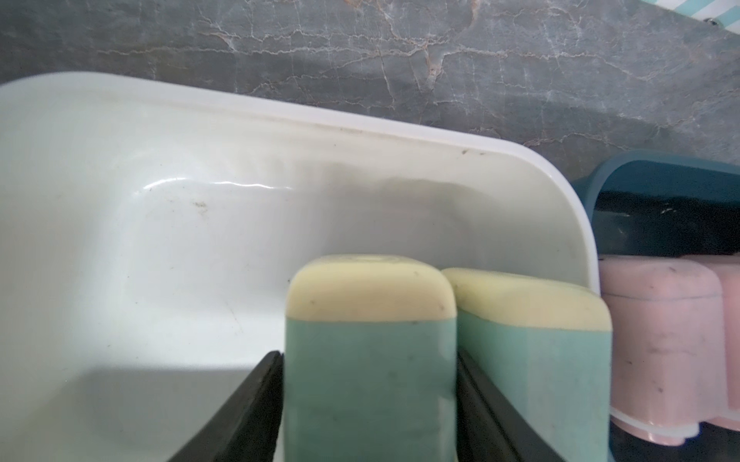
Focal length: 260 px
<question>Determine, in the wrist camera frame, whether the TCP must shift up or down to point straight at the white bin at [159, 191].</question>
<answer>Up.</answer>
<question>Along the tool's pointing axis, how far past the tip is the white bin at [159, 191]?</question>
<answer>2.8 inches.</answer>
<question>Lateral offset direction of the white bin at [159, 191] relative to the TCP: left or right?</question>
<answer>Left.</answer>
